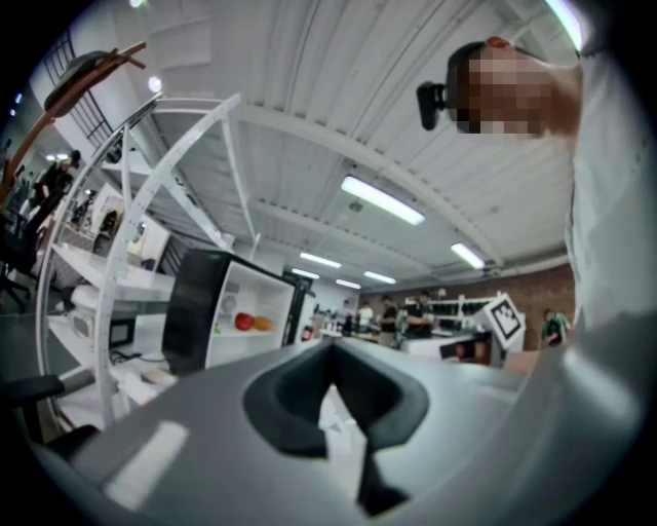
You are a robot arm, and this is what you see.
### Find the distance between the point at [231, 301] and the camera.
62.3 cm

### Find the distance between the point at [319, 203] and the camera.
272.6 cm

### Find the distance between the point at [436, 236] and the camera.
277.2 cm

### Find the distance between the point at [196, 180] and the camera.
95.5 cm

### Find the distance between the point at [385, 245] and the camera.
366.6 cm

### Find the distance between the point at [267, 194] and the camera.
272.3 cm

